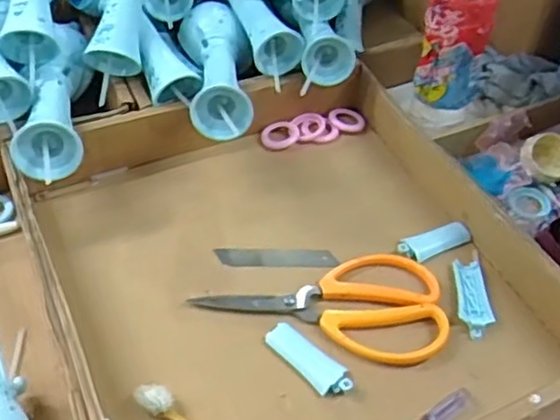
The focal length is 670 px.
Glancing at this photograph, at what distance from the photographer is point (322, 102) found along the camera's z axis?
673 millimetres

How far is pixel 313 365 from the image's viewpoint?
1.586 feet

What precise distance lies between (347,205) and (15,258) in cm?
27.6

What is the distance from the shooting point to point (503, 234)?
0.541 metres

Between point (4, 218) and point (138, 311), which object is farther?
point (4, 218)

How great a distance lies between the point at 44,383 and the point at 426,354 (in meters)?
0.268

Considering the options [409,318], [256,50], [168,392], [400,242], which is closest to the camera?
[168,392]

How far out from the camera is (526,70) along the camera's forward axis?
0.690 m

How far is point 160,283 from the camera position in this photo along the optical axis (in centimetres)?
52.8

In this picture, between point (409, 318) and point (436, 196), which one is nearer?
point (409, 318)

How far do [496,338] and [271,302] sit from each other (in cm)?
17.2

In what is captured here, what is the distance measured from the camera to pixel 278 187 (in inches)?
24.02

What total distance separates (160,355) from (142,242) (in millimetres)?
110

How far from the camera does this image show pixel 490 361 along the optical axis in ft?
1.621

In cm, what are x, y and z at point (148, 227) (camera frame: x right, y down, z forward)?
(-10.9, 1.4, 56.6)

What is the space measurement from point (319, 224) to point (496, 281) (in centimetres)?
15.5

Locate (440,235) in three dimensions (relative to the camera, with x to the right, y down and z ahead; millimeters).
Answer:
(138, 22, 575)

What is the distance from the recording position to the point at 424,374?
48.6 cm

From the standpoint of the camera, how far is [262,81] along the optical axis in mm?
636

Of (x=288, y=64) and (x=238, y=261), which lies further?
(x=288, y=64)

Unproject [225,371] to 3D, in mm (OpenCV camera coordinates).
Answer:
(-38, 113, 479)

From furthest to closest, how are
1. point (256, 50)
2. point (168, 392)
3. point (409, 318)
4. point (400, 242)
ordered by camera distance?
point (256, 50), point (400, 242), point (409, 318), point (168, 392)

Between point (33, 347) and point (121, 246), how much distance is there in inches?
4.07
